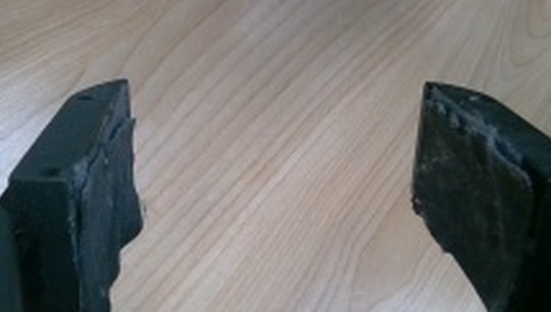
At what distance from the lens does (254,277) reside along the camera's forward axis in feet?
0.640

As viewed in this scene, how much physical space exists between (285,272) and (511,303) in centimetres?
12.4

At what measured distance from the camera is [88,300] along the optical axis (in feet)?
0.255

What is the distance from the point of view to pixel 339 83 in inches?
9.60

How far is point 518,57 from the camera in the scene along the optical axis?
0.308 m

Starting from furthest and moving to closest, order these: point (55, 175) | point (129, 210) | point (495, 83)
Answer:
point (495, 83) → point (129, 210) → point (55, 175)

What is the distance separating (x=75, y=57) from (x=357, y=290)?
0.437 ft

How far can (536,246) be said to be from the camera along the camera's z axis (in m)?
0.078

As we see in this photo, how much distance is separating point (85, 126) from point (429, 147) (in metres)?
0.061

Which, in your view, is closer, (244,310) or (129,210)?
(129,210)

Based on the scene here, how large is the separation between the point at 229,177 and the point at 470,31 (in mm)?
168

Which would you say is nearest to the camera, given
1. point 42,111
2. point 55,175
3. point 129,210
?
point 55,175

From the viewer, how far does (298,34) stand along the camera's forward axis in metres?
0.243

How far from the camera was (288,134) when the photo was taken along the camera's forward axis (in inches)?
8.76

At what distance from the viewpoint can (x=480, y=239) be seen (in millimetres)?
90

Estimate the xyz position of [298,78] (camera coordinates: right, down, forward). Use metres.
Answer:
(0.009, -0.033, 0.235)

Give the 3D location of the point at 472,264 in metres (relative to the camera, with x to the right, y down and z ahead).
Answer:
(0.031, 0.017, 0.092)

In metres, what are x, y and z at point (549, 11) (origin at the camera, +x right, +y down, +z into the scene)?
(0.161, -0.086, 0.338)

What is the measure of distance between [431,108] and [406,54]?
0.176 metres

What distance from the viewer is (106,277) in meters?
0.087

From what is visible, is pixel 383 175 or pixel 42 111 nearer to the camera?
pixel 42 111
